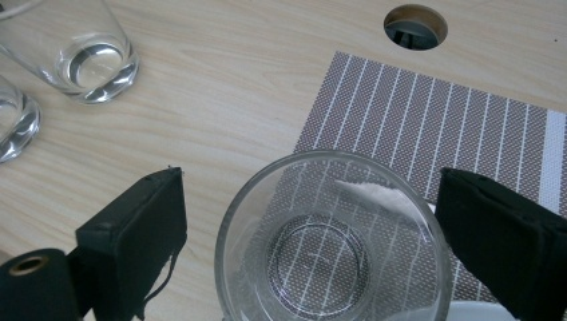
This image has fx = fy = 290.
What is the distance between the spot at pixel (155, 27) and the mat @ (428, 121), measured point to point?
Answer:
235mm
Does the spot at pixel (352, 15) appear closer to the camera than the mat @ (428, 121) in this picture?
Answer:
no
the depth at the spot at pixel (138, 63)?
Answer:
231mm
I want to know how far the spot at pixel (443, 129) is from the camera.
Answer:
198mm
Measured from the camera, is the spot at pixel (355, 118) farther than the spot at pixel (133, 273)?
Answer:
yes
distance camera the spot at pixel (396, 67)
Answer:
220mm
How far away does the spot at pixel (155, 27) sit from the point where this was shot?
Answer:
251mm
